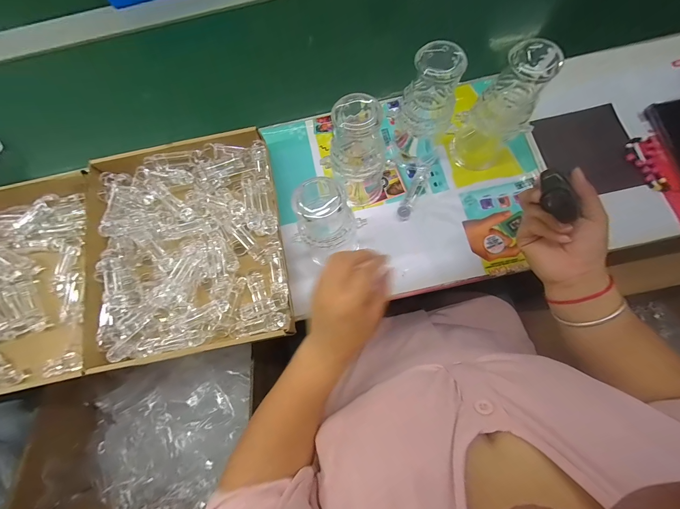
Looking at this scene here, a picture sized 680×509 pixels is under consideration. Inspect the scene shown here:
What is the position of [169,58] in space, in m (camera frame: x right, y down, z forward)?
(-0.332, -0.381, 0.567)

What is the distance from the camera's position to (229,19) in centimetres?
58.0

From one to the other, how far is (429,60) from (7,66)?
73.2 centimetres

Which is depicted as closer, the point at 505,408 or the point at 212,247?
the point at 505,408

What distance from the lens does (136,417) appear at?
57.3 centimetres

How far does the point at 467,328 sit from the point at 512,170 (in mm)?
274

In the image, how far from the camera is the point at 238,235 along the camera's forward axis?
0.43m

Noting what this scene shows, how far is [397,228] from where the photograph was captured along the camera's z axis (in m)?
0.45

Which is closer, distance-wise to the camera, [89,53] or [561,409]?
[561,409]

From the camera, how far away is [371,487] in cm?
22.7

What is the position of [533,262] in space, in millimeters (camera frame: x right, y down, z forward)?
(222, 10, 335)

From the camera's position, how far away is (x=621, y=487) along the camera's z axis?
0.609ft

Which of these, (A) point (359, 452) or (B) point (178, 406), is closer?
(A) point (359, 452)

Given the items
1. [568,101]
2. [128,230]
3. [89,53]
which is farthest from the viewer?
[568,101]

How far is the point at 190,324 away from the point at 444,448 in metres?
0.35

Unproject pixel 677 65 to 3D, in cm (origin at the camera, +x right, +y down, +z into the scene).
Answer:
(55.5, -31.1, 48.0)

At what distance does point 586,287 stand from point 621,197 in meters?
0.28

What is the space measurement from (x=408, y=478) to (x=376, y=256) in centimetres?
18.8

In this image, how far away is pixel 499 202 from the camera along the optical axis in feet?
1.49

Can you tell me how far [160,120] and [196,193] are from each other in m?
0.30

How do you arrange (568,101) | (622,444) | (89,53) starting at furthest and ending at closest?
(568,101)
(89,53)
(622,444)

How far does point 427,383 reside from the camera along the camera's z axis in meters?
0.30

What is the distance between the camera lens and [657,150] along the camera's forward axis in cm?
45.0
